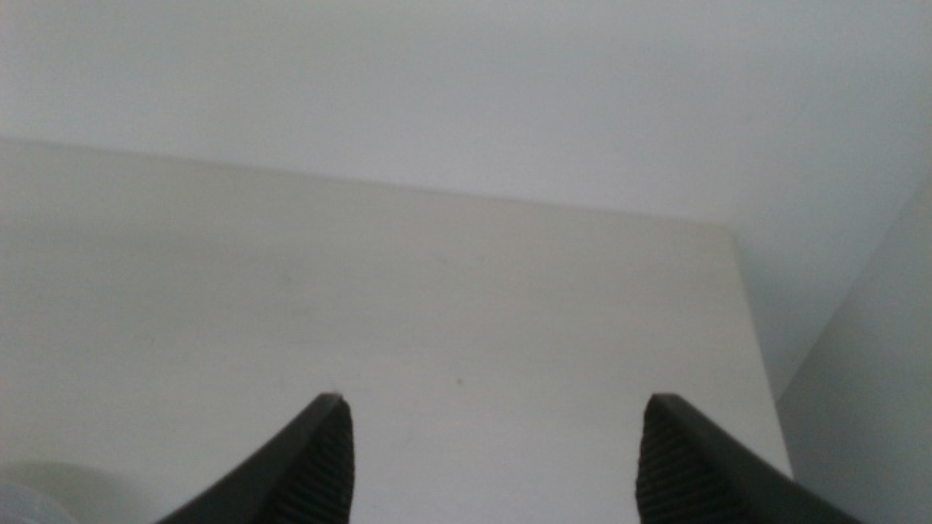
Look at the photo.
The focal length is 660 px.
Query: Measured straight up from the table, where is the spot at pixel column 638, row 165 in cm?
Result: 5.1 cm
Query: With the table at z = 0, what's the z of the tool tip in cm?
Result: 28.7 cm
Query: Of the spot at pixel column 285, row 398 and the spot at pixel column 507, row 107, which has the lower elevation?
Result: the spot at pixel column 285, row 398
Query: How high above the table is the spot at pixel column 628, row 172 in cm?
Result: 4.1 cm
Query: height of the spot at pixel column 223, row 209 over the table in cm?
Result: 0.0 cm
